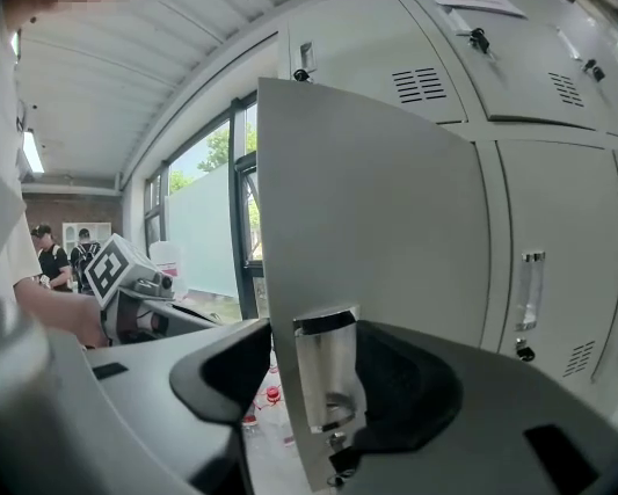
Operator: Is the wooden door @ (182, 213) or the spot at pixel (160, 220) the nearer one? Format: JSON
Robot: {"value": null}
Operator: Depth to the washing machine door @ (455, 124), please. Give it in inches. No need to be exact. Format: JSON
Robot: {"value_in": null}
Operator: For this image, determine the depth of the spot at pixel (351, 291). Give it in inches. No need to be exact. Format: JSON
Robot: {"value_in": 4}
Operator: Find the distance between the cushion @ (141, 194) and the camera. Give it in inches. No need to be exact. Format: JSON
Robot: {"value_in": null}
